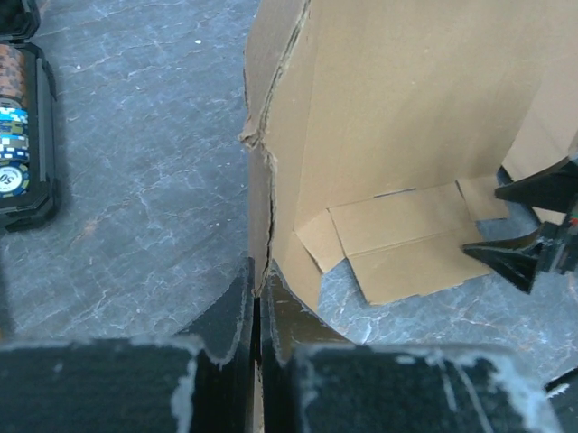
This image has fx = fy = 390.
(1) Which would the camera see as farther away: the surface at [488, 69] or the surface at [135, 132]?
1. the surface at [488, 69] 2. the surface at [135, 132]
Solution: 2
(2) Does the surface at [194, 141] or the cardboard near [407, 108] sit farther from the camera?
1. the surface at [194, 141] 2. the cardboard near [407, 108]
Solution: 1
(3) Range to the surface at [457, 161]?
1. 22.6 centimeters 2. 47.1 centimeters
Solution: 2
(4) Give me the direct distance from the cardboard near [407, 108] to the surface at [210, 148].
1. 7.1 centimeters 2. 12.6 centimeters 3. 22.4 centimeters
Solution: 3
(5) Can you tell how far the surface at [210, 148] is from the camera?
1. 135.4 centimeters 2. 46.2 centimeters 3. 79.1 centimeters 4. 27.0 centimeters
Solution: 2
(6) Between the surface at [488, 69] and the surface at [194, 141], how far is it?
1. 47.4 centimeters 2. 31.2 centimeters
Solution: 2
